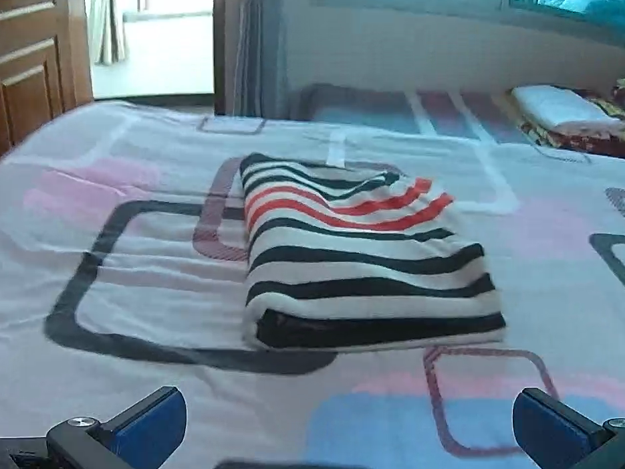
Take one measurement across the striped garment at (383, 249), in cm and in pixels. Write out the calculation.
True size: about 20.9 cm
Edge pixels: (248, 253), (480, 247)
Size in the image = sqrt((480 - 248)^2 + (253 - 247)^2) = 232 px
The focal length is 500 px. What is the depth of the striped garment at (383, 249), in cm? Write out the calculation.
Depth = focal length * true size / size in the image = 500 * 20.9 / 232 = 45.0 cm
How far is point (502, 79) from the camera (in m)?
2.135
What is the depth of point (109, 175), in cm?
59.8
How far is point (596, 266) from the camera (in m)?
0.540
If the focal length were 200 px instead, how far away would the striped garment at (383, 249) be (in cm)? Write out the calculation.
Depth = focal length * true size / size in the image = 200 * 20.9 / 232 = 18.0 cm
